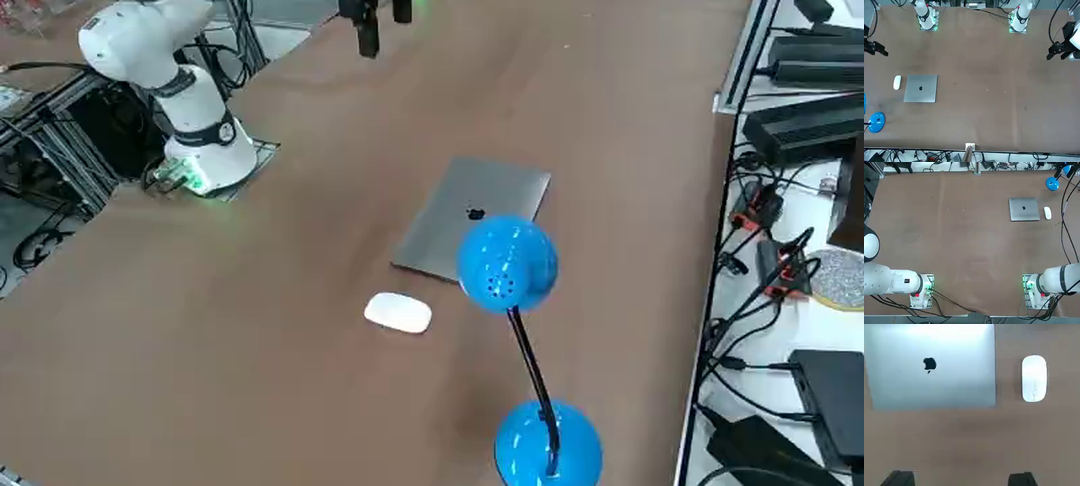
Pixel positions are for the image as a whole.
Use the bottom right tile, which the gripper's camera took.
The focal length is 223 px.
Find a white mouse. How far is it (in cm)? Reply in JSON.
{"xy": [1033, 378], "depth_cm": 52.6}
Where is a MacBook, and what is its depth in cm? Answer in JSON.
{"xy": [929, 363], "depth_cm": 52.0}
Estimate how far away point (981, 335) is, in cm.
50.6
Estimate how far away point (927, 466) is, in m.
0.60
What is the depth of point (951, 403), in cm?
54.8
